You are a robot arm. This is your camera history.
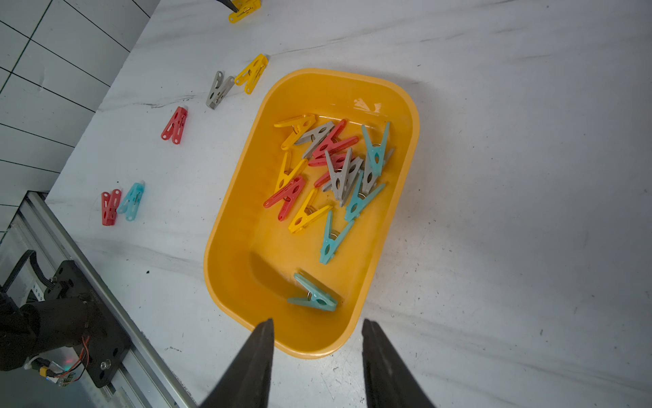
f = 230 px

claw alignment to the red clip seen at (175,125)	Left: 23.2 cm and up: 3.0 cm.
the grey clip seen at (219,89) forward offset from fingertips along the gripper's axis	32.5 cm.
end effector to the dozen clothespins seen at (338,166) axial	19.2 cm.
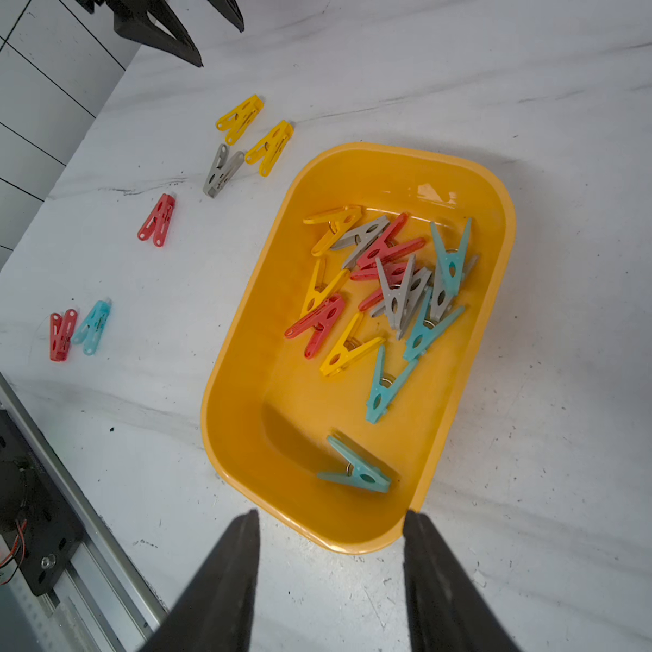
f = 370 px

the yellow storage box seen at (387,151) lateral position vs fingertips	Right: 3.8 cm.
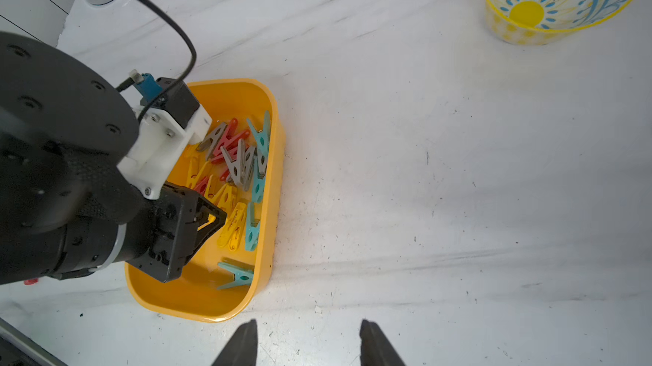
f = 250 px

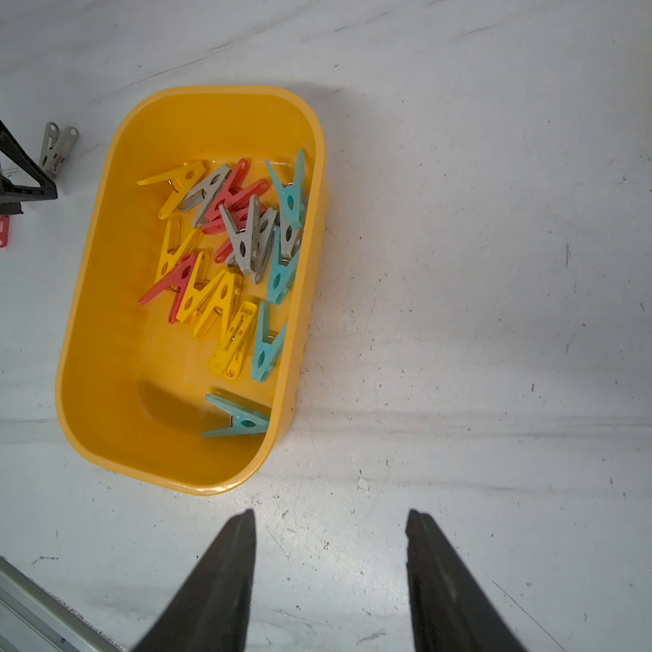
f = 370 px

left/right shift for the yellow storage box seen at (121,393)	Left: 17.1 cm.
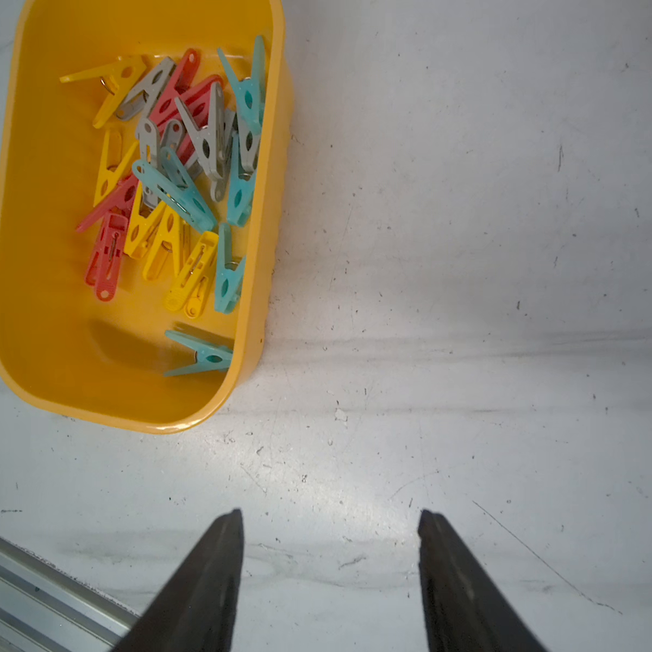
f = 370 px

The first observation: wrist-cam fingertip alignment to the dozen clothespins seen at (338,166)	Right: 2.0 cm and up: 0.6 cm.
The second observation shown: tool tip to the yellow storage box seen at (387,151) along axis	22.8 cm.
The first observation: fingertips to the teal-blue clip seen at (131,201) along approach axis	26.0 cm.
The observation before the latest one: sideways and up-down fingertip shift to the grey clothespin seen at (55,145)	Left: 28.1 cm and up: 7.6 cm.
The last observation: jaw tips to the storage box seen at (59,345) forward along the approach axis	15.6 cm.
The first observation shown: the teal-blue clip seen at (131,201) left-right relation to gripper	Left.
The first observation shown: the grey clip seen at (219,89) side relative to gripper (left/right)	Left.
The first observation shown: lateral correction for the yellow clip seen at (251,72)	Left: 10.4 cm.
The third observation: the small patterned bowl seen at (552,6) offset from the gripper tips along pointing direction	27.5 cm.
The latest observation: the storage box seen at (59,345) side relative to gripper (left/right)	Left.
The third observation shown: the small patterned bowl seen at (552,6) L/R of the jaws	Right.
